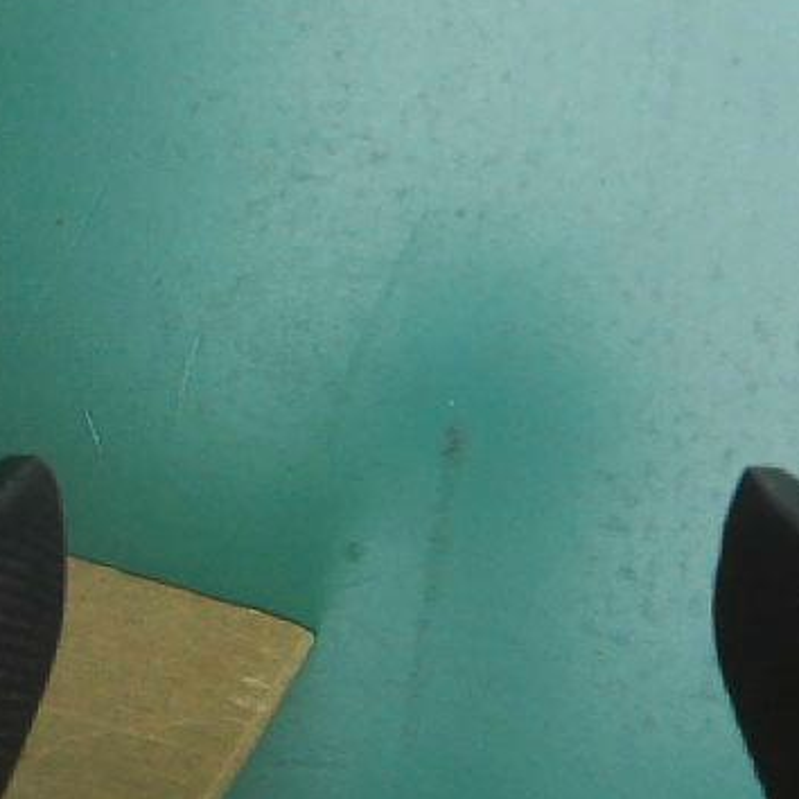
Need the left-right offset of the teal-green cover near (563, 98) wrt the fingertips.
Right by 4.6 cm.

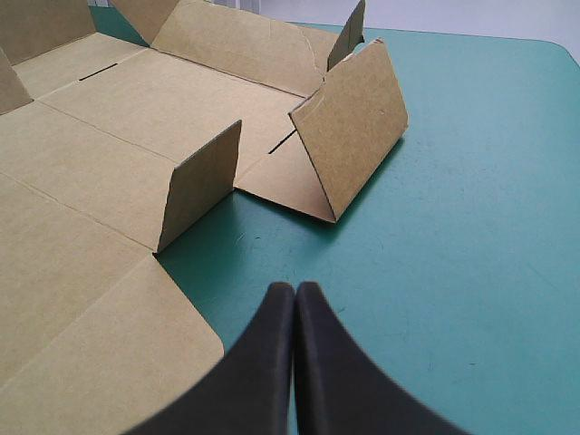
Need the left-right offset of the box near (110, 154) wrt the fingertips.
Left by 17.4 cm.

